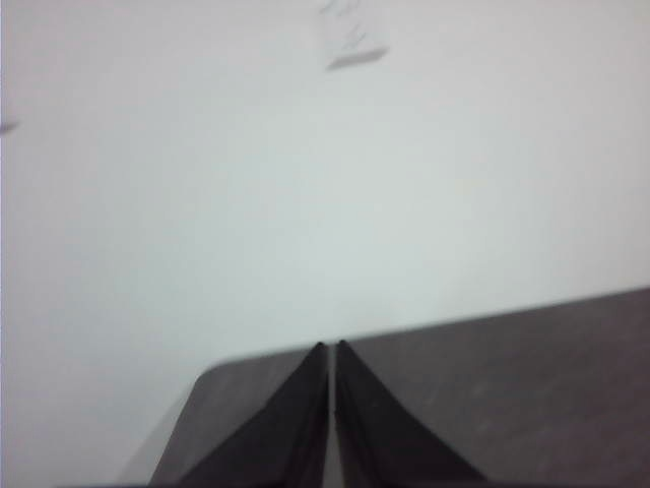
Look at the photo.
Does the surface at 359,423 lie farther from the camera than the surface at 286,122?
No

From where this photo was taken, how far away is the white wall located at 305,184? Tell me briefly.
Close to 0.731 m.

